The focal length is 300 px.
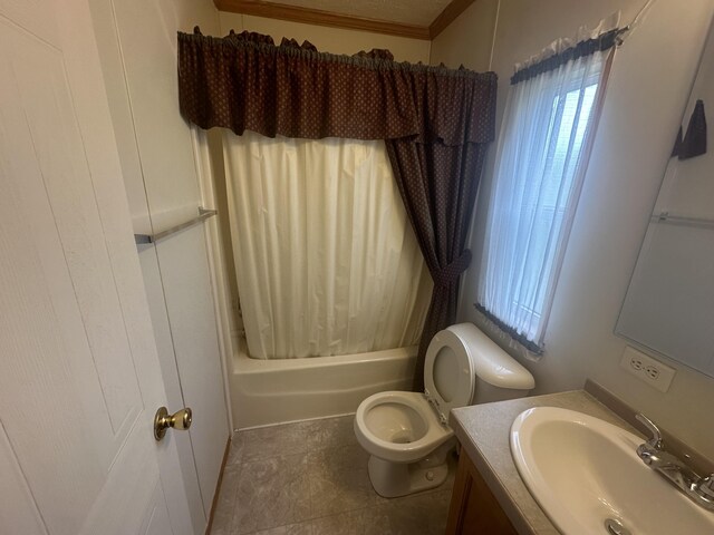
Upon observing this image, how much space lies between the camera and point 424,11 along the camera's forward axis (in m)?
1.74

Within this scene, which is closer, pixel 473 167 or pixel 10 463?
pixel 10 463

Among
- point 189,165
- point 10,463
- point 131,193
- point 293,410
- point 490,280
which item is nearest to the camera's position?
point 10,463

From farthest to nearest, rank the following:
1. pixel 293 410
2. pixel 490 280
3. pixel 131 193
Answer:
pixel 293 410
pixel 490 280
pixel 131 193

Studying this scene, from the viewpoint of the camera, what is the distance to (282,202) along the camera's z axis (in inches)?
62.4

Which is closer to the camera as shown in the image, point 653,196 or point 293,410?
point 653,196

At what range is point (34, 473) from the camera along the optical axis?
333 millimetres

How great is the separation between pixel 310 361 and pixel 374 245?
0.84m

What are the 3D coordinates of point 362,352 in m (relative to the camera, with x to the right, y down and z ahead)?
(0.03, 0.58, 2.01)

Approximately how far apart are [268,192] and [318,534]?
64.7 inches

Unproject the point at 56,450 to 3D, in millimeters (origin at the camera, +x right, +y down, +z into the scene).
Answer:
(-371, 226, 366)

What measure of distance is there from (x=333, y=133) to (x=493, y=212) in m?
0.91

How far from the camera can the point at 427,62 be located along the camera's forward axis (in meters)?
2.06

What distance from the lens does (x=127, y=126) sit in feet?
2.58

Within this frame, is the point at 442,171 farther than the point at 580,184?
Yes

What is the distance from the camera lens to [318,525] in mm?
1384

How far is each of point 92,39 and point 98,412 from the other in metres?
0.60

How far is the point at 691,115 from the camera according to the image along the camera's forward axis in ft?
2.56

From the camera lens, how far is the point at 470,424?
896mm

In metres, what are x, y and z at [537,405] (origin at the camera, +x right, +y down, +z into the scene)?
(0.60, 0.46, 0.99)

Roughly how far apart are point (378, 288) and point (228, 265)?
0.93m

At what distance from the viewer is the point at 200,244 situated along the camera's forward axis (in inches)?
53.4

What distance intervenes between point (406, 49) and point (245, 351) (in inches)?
89.3
